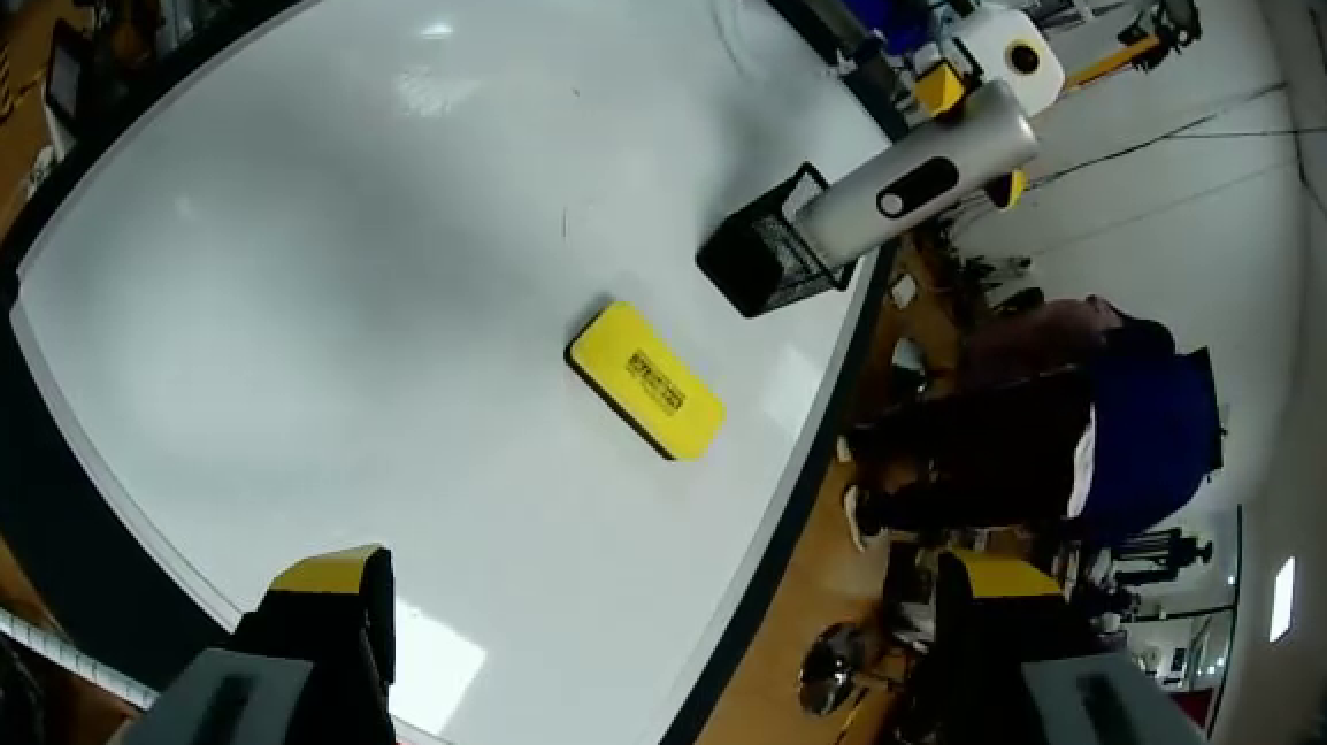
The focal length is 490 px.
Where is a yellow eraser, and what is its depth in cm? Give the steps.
Pixel: (619, 355)
Endpoints: (590, 324), (709, 443)
Size in the image = √((709 − 590)² + (443 − 324)²) = 168 px
Real size ≈ 11.0 cm
Distance from the camera = focal length × real size ÷ size in the image = 490 × 11.0 ÷ 168 = 32.1 cm
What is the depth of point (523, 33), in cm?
34.2
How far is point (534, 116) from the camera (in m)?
0.333
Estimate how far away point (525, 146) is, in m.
0.323
